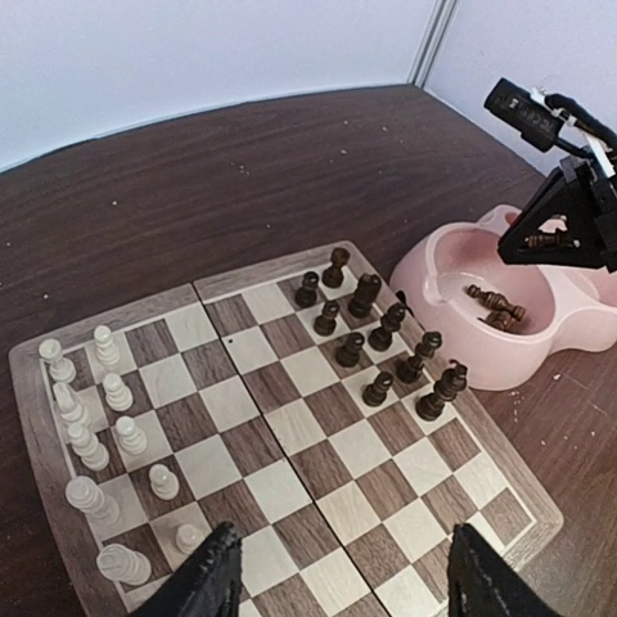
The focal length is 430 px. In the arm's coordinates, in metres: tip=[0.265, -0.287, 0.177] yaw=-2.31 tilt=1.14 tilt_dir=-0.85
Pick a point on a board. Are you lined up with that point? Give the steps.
Board: pixel (346, 494)
Going straight down, the gripper lands at: (284, 587)
Error right in the image ~ 0.033 m
Error up in the image ~ 0.057 m
Image right, in the arm's axes = (cos(yaw), sin(yaw)) = (cos(-2.31), sin(-2.31)) = (-0.674, -0.739)
Image up, in the arm's axes = (-sin(yaw), cos(yaw)) = (0.739, -0.674)
Move = error right * image right + error up * image up = 0.033 * (-0.674, -0.739) + 0.057 * (0.739, -0.674) = (0.020, -0.063) m
Goal = tip + move = (0.265, -0.287) + (0.020, -0.063) = (0.285, -0.350) m
Distance to move = sqrt(0.020**2 + (-0.063)**2) = 0.066 m
Lined up (within 0.02 m)? 0.066 >= 0.02, so no
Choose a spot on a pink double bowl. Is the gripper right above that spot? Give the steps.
Pink double bowl: pixel (580, 309)
Going straight down, the gripper lands at: (284, 587)
Error right in the image ~ 0.247 m
Error up in the image ~ 0.220 m
Image right, in the arm's axes = (cos(yaw), sin(yaw)) = (cos(-2.31), sin(-2.31)) = (-0.674, -0.739)
Image up, in the arm's axes = (-sin(yaw), cos(yaw)) = (0.739, -0.674)
Move = error right * image right + error up * image up = 0.247 * (-0.674, -0.739) + 0.220 * (0.739, -0.674) = (-0.004, -0.331) m
Goal = tip + move = (0.265, -0.287) + (-0.004, -0.331) = (0.261, -0.618) m
Distance to move = sqrt((-0.004)**2 + (-0.331)**2) = 0.331 m
Lined up (within 0.02 m)? 0.331 >= 0.02, so no
